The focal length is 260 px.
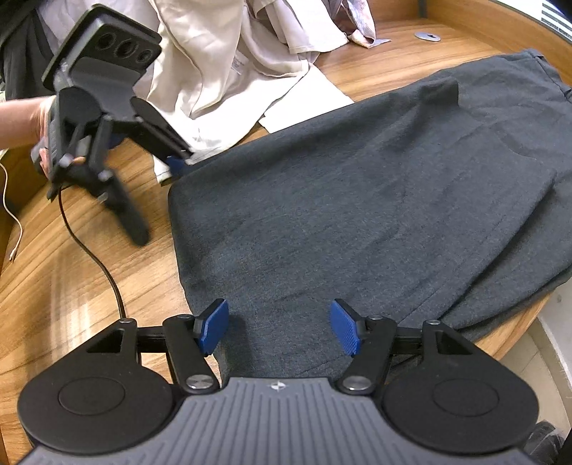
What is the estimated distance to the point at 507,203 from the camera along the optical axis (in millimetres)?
159

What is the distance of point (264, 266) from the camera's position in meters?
0.184

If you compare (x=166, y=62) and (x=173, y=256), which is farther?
(x=166, y=62)

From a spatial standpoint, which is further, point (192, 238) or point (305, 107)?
point (305, 107)

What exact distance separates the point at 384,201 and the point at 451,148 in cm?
9.9

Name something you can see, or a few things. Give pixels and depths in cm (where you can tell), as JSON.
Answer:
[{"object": "wooden table", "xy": [72, 279], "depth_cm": 24.4}, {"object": "black cable", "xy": [103, 268]}, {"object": "dark grey garment", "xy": [358, 200], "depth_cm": 19.5}]

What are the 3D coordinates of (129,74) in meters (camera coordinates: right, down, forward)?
(-0.137, -0.157, 0.186)

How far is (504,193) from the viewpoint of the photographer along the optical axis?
164mm

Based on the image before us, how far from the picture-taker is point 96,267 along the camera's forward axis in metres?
0.242

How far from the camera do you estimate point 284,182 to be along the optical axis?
214 millimetres

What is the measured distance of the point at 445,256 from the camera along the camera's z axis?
15.5 centimetres

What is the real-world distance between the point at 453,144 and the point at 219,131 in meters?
0.255

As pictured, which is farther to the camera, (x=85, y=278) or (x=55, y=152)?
(x=85, y=278)

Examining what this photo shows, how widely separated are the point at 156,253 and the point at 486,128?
35.3cm

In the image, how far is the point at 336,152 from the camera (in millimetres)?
219

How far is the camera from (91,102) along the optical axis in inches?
5.82

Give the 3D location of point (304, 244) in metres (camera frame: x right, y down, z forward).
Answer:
(0.018, 0.000, 0.186)

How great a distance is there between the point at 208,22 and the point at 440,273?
38.1 centimetres
